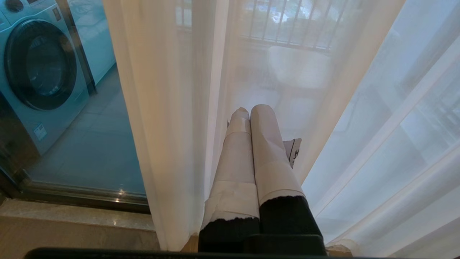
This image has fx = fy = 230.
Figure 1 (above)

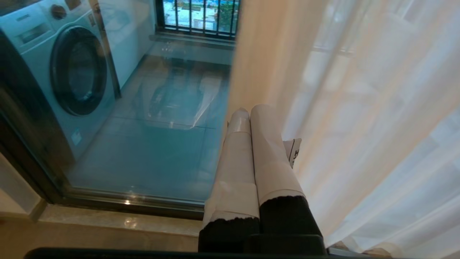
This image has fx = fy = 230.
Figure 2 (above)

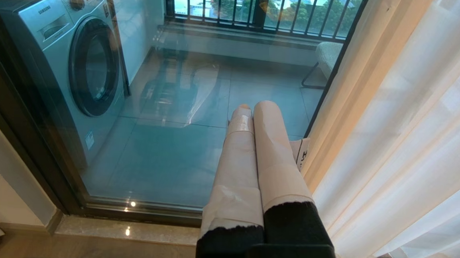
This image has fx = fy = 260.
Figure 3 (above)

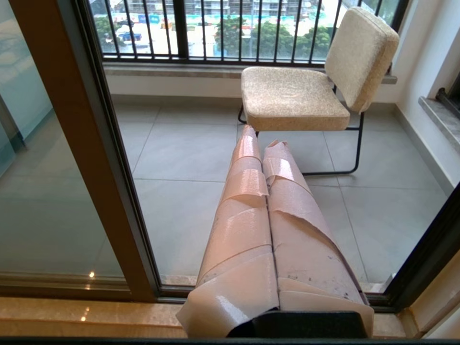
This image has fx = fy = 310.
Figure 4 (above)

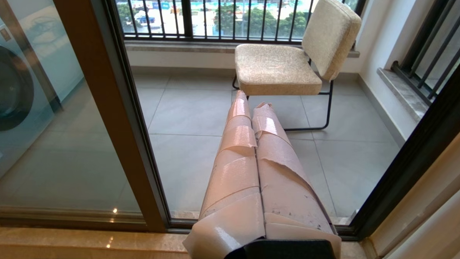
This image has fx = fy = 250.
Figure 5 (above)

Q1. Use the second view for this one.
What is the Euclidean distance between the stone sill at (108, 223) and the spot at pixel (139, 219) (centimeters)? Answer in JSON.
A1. {"answer_cm": 14}

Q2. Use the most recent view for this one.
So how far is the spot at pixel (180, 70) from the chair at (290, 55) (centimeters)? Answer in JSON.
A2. {"answer_cm": 98}

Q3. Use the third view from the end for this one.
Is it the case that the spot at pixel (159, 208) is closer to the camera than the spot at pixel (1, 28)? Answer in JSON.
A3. {"answer": false}

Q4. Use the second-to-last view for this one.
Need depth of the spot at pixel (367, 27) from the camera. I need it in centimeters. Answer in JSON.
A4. {"answer_cm": 150}

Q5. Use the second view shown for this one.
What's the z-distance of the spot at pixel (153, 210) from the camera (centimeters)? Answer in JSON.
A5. {"answer_cm": 111}

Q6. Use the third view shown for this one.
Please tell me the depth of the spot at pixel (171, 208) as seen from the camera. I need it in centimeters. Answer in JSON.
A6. {"answer_cm": 115}

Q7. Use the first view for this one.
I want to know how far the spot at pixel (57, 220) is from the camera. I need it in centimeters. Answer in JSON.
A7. {"answer_cm": 107}

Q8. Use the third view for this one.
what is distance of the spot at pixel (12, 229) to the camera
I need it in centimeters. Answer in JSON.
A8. {"answer_cm": 111}

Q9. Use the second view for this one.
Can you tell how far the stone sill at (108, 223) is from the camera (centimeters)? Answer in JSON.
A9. {"answer_cm": 109}

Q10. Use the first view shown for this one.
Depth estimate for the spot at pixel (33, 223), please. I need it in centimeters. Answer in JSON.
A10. {"answer_cm": 105}

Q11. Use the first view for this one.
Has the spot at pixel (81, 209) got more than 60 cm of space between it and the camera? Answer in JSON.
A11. {"answer": true}

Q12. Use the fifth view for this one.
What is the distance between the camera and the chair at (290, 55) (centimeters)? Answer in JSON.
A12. {"answer_cm": 186}

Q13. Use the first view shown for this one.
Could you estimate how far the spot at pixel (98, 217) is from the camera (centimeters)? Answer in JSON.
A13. {"answer_cm": 108}

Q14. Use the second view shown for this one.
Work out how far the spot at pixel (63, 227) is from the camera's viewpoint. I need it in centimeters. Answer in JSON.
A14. {"answer_cm": 107}

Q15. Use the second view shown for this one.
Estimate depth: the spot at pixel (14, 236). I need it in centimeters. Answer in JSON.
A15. {"answer_cm": 103}

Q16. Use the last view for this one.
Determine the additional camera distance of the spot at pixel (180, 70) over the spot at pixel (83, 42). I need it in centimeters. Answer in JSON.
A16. {"answer_cm": 169}

